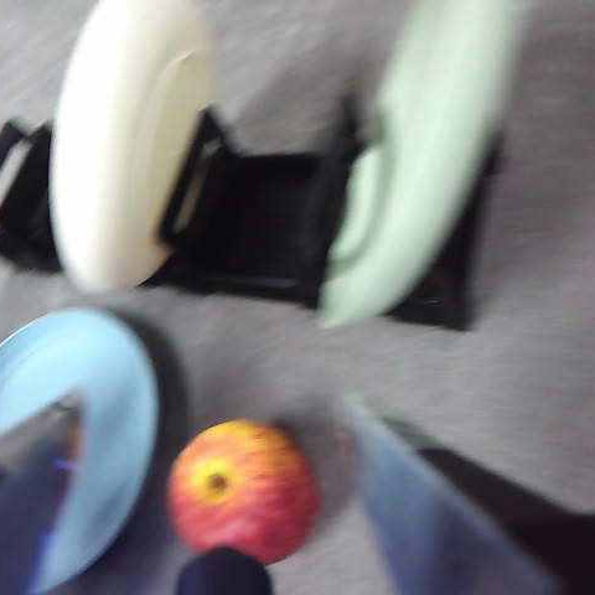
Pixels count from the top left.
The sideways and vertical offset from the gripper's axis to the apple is 1cm to the right and 11cm down.
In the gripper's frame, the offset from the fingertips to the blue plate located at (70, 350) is 12cm to the left, 13cm down and 28cm forward.
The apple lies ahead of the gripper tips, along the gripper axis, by 10cm.
